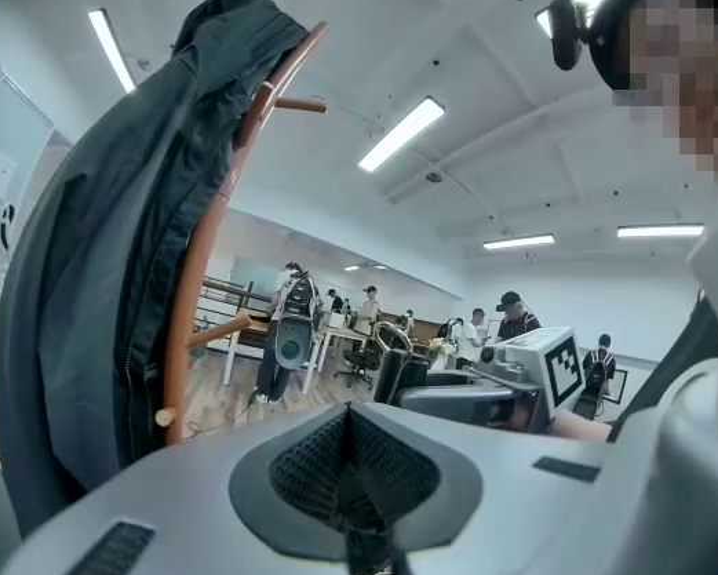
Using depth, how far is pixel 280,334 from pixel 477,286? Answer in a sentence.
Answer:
Between pixel 280,334 and pixel 477,286, the distance is 4.61 m.
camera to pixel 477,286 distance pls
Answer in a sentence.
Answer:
The z-distance from the camera to pixel 477,286 is 4.66 m.
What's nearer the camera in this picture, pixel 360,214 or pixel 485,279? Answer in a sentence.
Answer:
Looking at pixel 360,214 and pixel 485,279, what sits nearer the lens is pixel 360,214.
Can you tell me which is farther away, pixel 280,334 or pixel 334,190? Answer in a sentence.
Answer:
Between pixel 280,334 and pixel 334,190, the greater distance from the camera belongs to pixel 334,190.
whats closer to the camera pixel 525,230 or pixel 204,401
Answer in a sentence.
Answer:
Between pixel 525,230 and pixel 204,401, the one closer to the camera is pixel 204,401.
